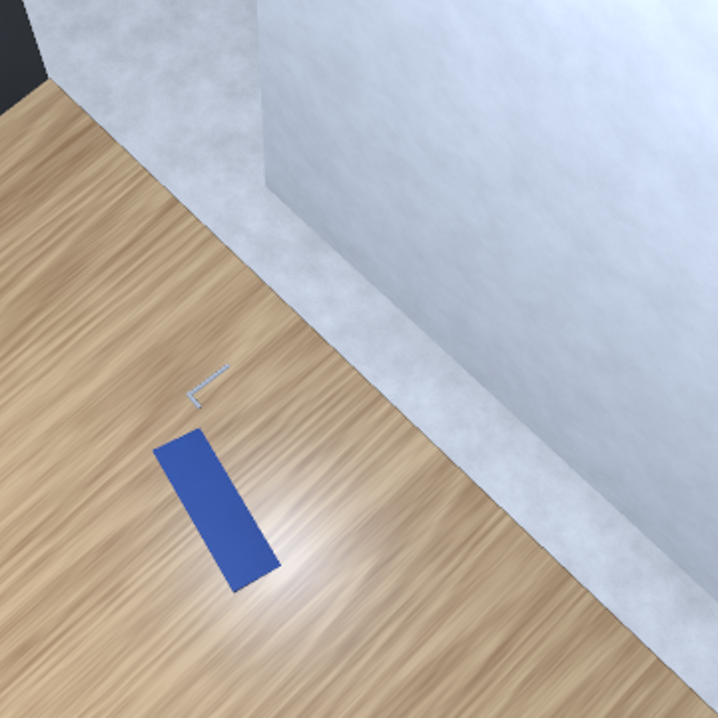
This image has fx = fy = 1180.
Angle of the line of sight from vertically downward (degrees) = 21
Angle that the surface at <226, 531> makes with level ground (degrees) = 12
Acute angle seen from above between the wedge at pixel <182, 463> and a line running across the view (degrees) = 58
